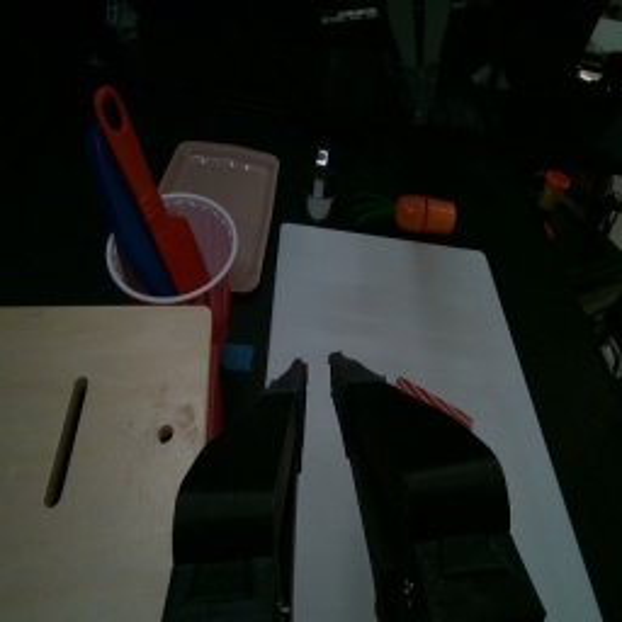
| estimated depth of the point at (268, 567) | 7 cm |
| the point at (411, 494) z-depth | 7 cm |
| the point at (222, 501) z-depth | 7 cm |
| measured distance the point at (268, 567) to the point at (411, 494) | 3 cm |
